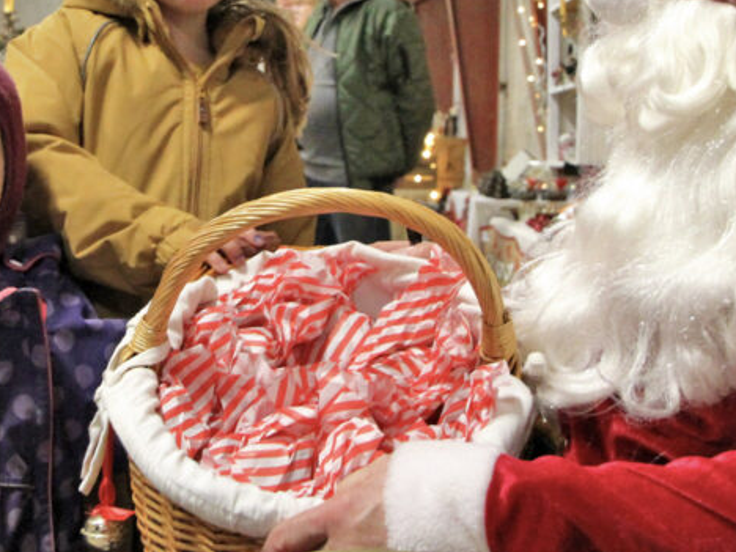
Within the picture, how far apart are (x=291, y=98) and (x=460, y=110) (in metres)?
7.59

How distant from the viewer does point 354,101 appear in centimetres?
389

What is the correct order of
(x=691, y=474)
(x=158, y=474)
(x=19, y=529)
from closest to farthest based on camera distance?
(x=691, y=474) < (x=158, y=474) < (x=19, y=529)

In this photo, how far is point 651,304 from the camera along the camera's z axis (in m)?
1.06

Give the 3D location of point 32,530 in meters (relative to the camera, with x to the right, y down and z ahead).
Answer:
(-0.44, 0.33, 1.47)

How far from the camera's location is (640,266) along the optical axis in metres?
1.10

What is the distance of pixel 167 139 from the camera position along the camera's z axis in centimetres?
164

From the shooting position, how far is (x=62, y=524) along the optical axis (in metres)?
1.51

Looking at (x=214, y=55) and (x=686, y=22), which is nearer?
(x=686, y=22)

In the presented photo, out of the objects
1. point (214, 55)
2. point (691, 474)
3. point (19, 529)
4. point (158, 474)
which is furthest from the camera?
point (214, 55)

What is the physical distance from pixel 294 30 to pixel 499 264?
7.32ft

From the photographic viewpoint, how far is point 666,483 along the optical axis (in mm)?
820

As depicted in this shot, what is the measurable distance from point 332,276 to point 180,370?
0.83 feet

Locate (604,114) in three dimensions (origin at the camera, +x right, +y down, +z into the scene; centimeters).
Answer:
(28, -19, 132)

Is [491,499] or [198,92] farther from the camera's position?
[198,92]

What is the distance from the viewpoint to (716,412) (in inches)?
41.4

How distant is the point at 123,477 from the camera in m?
1.55

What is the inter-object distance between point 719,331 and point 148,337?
619 mm

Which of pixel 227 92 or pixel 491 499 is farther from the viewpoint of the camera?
pixel 227 92

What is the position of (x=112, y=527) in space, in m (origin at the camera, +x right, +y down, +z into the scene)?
(-0.30, 0.29, 1.32)

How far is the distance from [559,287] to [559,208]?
2.51 metres

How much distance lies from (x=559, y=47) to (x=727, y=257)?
14.5 feet

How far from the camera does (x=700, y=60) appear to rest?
112cm
